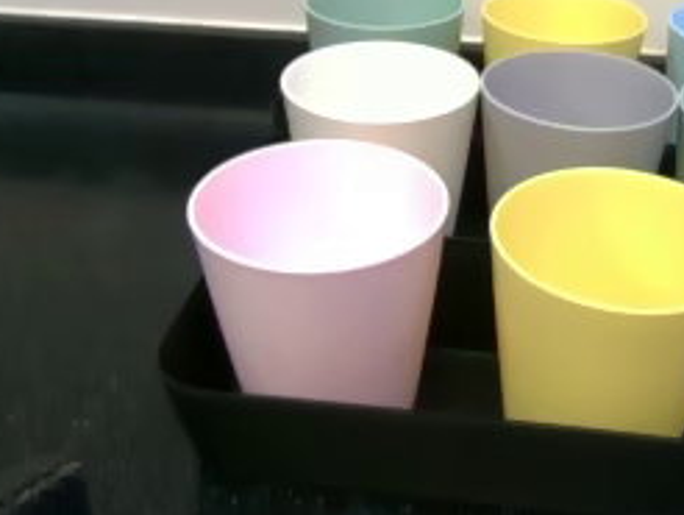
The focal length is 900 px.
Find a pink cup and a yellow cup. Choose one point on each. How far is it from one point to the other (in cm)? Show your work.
Pink cup: pixel (315, 210), depth ≈ 30.2 cm
Yellow cup: pixel (624, 257), depth ≈ 30.3 cm
Difference in the image plane ≈ 10.4 cm
Depth difference = 30.3 - 30.2 = 0.1 cm
Straight-line distance = sqrt(difference in the image plane^2 + depth difference^2) = sqrt(10.4^2 + 0.1^2) = 10.4 cm
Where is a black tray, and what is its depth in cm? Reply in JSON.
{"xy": [440, 452], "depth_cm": 27.0}
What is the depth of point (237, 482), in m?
0.29
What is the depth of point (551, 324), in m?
0.26
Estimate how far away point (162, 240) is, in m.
0.41
